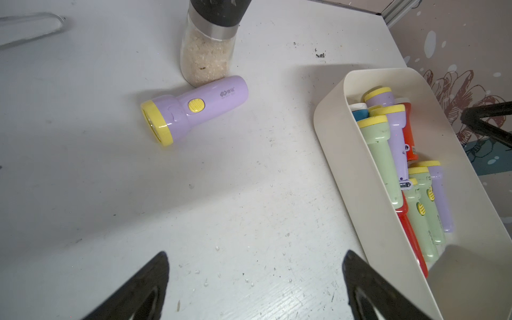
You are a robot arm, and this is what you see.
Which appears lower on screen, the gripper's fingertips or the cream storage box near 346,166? the gripper's fingertips
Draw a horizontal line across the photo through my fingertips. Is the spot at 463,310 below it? yes
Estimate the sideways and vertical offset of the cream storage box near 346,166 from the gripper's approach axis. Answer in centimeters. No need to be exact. 13 cm to the right / 4 cm down
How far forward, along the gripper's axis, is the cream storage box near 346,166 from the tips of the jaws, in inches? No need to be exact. roughly 6 in
